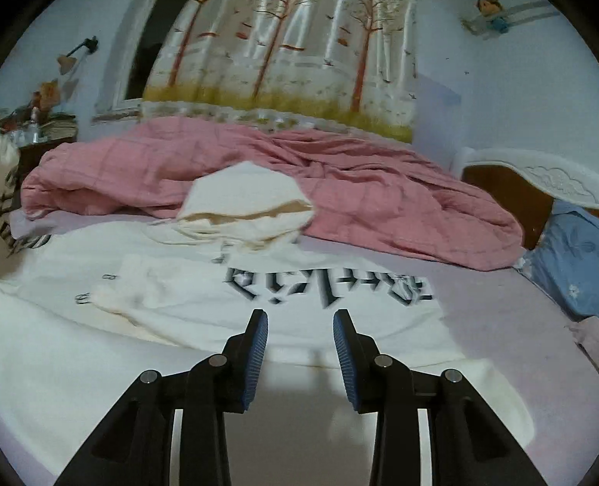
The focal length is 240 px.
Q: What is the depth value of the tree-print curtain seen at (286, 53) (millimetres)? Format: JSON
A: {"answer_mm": 816}
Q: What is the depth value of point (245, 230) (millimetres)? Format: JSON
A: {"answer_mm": 421}
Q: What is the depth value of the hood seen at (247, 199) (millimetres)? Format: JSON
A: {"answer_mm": 465}
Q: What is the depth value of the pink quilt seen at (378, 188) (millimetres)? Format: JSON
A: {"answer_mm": 522}
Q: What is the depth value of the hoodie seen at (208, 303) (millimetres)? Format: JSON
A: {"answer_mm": 252}
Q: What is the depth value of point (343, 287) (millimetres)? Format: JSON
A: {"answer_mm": 309}
